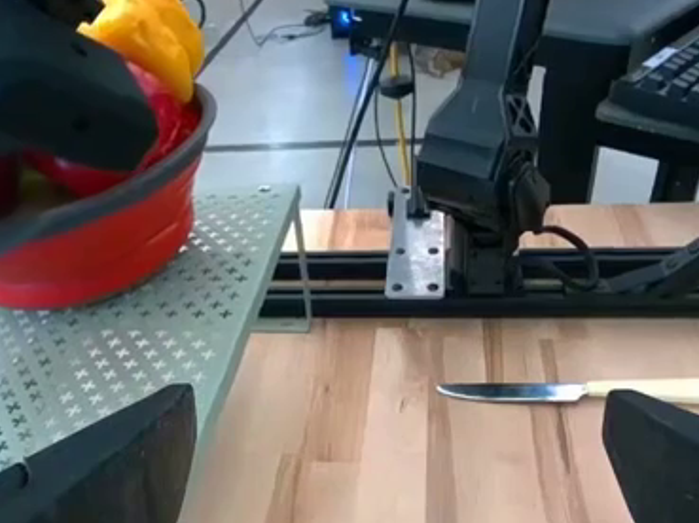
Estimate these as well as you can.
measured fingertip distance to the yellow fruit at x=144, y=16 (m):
0.30
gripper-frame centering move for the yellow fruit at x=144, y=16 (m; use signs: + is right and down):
[-0.12, -0.09]
